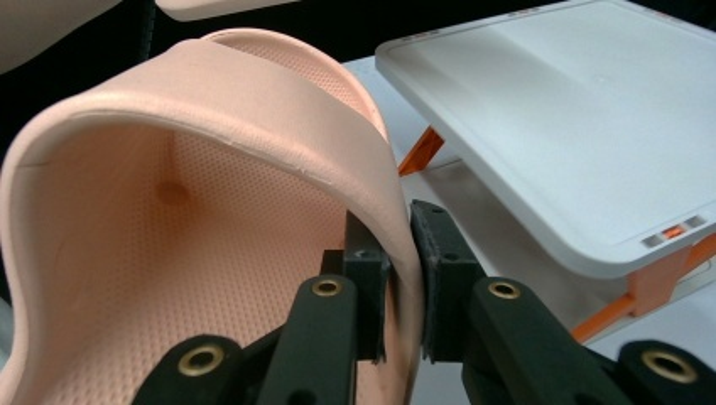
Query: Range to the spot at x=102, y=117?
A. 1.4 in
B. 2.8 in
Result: B. 2.8 in
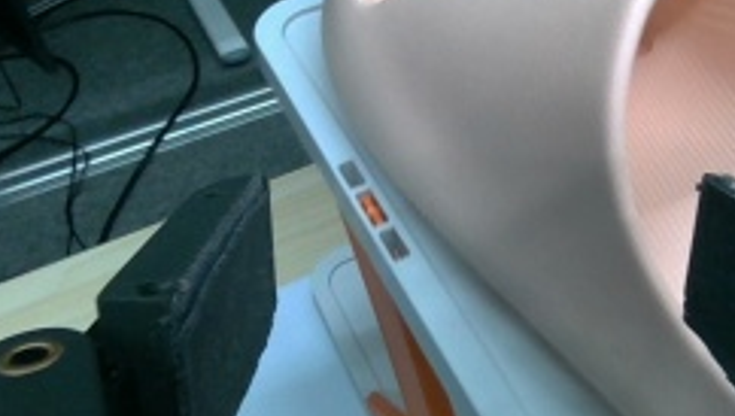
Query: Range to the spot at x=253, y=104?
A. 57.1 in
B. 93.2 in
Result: A. 57.1 in
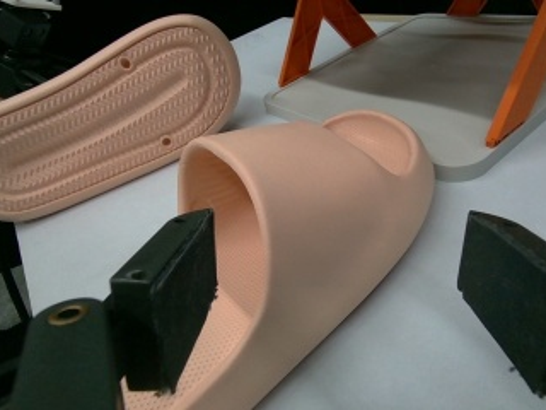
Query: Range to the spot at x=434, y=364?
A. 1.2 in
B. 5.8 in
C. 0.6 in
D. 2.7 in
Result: B. 5.8 in
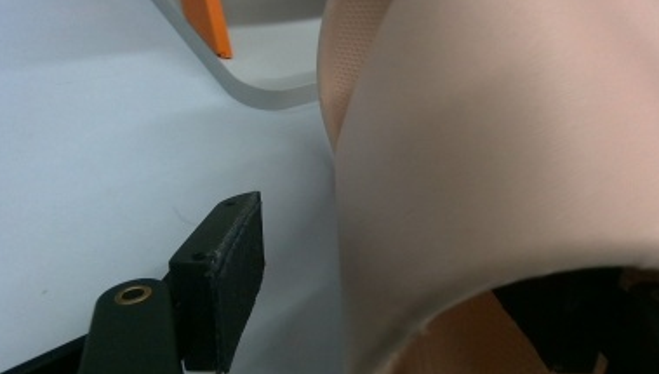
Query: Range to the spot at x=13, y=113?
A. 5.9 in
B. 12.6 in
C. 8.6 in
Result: A. 5.9 in
